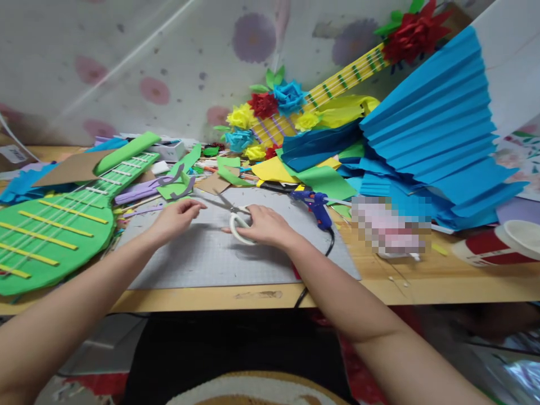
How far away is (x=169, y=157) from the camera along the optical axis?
484mm

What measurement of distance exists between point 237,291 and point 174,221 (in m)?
0.186

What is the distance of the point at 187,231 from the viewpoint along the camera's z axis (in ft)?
1.162

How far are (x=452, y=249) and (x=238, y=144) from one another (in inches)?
23.56

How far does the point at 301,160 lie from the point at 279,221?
11.43 inches

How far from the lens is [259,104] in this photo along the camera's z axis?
44.8 cm

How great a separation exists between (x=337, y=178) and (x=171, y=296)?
0.467m

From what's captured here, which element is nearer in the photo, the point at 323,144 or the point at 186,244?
the point at 186,244

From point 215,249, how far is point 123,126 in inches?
22.17

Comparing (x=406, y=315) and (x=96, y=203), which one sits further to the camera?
(x=406, y=315)

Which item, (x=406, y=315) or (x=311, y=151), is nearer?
(x=311, y=151)

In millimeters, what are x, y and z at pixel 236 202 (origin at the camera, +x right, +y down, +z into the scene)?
(-85, -2, 435)

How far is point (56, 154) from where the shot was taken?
48.7 centimetres

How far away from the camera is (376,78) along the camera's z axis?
481mm

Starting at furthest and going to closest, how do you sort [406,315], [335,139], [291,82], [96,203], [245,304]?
[406,315] → [335,139] → [291,82] → [96,203] → [245,304]

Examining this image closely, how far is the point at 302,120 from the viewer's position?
48.5 cm

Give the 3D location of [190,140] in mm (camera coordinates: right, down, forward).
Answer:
(-266, -273, 566)

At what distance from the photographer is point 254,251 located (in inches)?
13.70

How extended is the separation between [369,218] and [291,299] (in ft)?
0.879

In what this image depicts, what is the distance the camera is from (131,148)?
423 millimetres

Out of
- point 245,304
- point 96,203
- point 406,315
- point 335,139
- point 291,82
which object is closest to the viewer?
point 245,304

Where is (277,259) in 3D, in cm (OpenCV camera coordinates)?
(1.2, 14.2, 34.0)

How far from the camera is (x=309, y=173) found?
1.535 feet
